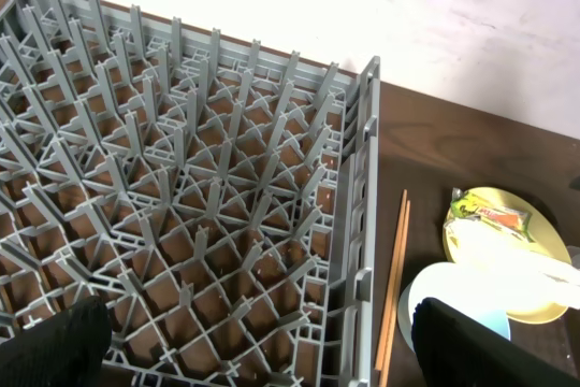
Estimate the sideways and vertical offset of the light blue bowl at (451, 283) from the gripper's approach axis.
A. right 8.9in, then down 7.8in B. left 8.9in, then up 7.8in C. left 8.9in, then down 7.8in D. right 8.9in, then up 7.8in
A. right 8.9in, then down 7.8in
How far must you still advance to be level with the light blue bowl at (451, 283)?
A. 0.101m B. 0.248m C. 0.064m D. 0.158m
B. 0.248m
